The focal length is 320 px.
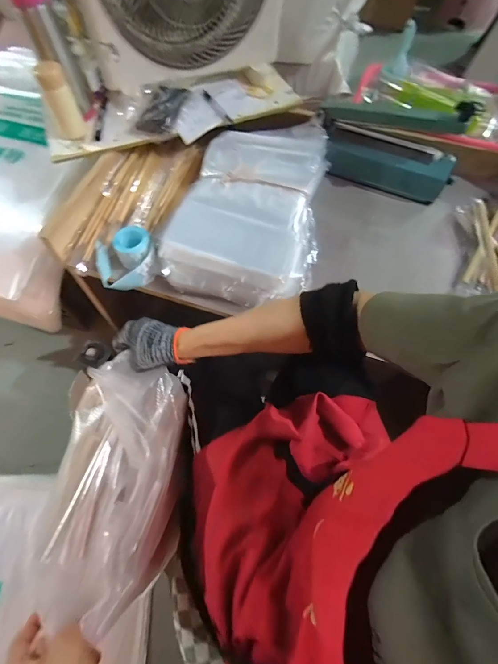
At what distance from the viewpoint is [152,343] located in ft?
1.337

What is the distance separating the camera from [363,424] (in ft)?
1.780

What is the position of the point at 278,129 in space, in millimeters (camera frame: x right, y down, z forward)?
(60, -442, 657)

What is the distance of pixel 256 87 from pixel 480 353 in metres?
0.742

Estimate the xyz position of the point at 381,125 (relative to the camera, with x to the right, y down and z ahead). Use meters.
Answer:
(0.253, -0.402, 0.601)

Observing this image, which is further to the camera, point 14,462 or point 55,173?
point 14,462

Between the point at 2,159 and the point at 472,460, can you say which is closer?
the point at 472,460

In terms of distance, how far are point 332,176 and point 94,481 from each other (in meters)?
0.701

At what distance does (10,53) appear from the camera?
83.7cm

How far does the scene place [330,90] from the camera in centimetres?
90.6

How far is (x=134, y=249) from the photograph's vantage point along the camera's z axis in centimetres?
53.1

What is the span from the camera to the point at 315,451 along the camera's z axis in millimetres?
527

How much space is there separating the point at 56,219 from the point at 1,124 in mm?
496

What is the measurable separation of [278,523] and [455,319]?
30.8cm

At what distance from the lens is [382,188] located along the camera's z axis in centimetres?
67.4

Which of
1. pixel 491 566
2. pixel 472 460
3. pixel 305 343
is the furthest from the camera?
pixel 305 343

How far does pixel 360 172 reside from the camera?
0.663 m

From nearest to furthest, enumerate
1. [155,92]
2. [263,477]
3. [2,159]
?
[263,477] → [155,92] → [2,159]

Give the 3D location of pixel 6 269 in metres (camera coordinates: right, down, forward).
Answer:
(-0.568, -0.148, 0.693)

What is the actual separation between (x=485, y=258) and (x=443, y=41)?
2.312 metres

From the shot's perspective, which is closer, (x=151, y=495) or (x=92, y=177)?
(x=151, y=495)

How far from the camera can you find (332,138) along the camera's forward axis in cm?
62.9

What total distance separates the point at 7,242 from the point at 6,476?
2.017 ft
